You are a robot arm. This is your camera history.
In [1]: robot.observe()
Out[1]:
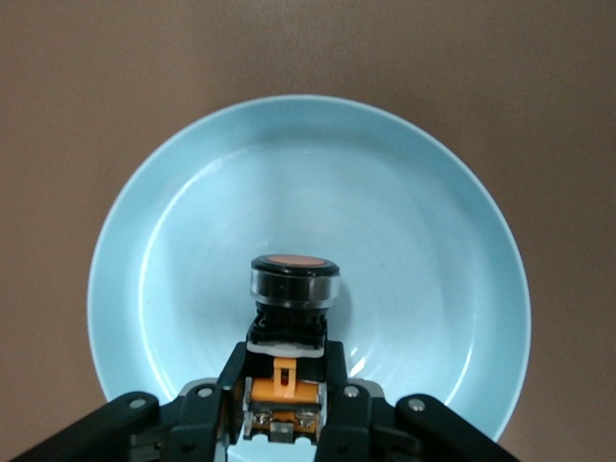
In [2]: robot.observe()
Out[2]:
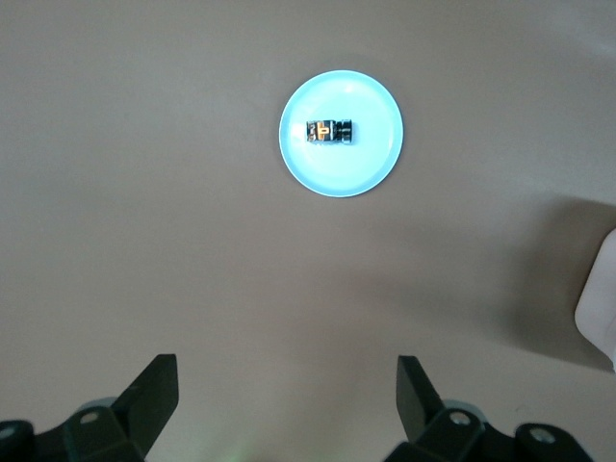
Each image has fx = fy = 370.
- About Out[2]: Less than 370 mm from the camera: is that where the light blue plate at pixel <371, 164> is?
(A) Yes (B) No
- B
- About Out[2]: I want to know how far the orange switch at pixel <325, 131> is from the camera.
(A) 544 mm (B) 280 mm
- A
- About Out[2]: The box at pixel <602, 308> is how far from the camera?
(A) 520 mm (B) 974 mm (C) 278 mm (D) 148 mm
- A
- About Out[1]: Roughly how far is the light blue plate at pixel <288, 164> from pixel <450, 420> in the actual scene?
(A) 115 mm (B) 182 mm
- A
